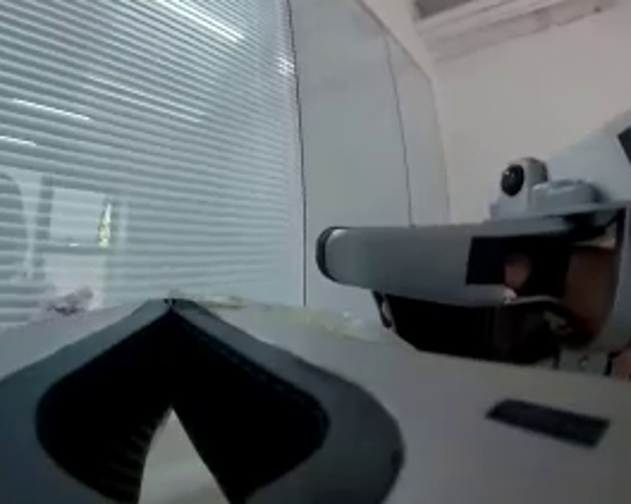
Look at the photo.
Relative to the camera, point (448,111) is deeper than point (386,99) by 1.31 meters.
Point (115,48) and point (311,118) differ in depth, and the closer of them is point (115,48).
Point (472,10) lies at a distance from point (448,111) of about 0.84 meters.
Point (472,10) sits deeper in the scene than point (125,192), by 1.97 meters.
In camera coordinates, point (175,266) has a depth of 0.69 meters.
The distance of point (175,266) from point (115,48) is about 0.45 meters.
